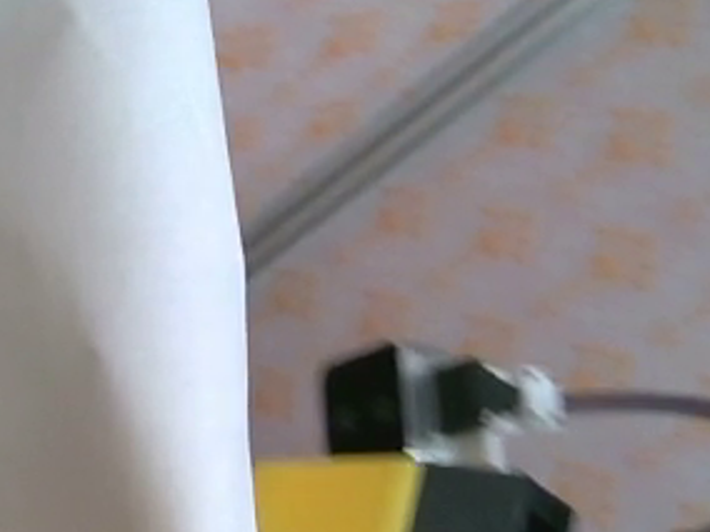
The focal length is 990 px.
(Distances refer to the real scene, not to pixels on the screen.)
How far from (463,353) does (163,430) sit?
76.3 cm

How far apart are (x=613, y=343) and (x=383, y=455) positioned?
52.2 centimetres

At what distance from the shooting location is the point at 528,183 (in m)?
0.849

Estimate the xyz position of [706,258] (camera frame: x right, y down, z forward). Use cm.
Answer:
(25.8, -0.2, 78.4)

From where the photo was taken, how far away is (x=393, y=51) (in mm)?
818

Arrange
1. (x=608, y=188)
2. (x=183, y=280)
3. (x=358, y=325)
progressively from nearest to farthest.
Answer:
(x=183, y=280)
(x=608, y=188)
(x=358, y=325)

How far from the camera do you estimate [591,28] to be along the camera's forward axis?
0.852 metres

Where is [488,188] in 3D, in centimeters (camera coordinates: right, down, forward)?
(10.8, -6.2, 86.1)

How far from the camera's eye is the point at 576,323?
812mm

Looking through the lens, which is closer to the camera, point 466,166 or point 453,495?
point 453,495

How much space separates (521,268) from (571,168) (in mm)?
87

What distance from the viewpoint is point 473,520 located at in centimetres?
22.0

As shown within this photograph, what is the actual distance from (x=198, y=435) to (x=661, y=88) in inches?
30.96

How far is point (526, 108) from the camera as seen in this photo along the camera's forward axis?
0.862m

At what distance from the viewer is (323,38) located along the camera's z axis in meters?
0.762

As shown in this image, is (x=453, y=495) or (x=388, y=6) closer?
(x=453, y=495)

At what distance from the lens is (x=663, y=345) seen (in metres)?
0.783

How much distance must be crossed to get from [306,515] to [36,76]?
0.136 metres

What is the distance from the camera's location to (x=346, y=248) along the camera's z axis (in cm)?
90.4

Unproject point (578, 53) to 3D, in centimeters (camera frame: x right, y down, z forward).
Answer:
(17.5, -16.7, 85.2)

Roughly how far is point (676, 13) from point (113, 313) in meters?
0.808

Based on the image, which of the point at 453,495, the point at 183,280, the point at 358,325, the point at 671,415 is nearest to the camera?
the point at 183,280

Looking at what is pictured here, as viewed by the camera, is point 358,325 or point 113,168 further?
point 358,325
